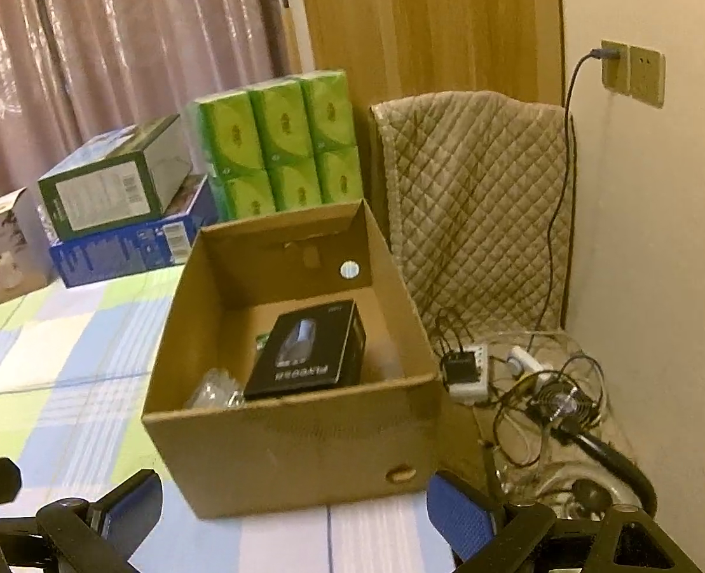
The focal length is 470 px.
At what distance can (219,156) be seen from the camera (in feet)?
2.313

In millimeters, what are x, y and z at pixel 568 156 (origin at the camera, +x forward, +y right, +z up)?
(886, 444, 279)

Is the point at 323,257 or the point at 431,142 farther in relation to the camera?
the point at 431,142

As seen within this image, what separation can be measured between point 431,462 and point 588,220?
746 mm

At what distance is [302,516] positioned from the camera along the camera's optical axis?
1.196 feet

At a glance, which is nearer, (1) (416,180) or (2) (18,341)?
(2) (18,341)

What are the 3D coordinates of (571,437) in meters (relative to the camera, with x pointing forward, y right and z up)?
(0.444, 0.234, -0.147)

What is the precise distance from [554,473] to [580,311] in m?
0.529

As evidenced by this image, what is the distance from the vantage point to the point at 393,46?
2.655 ft

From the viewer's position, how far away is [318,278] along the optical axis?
63.9 cm

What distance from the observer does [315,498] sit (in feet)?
1.191

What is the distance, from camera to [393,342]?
20.78 inches

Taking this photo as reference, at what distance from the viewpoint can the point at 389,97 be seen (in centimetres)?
85.9

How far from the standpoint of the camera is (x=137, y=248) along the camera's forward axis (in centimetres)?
75.0

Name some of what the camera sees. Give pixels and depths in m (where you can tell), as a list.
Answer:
- black product box (306, 349): 0.395 m
- quilted chair (474, 196): 0.910 m
- power strip (474, 377): 0.893 m
- green-and-clear plastic packet (213, 390)
- open cardboard box (296, 451): 0.330 m

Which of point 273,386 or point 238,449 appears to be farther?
point 273,386

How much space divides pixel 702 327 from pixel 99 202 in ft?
3.192

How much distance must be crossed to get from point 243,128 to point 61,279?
0.467 metres
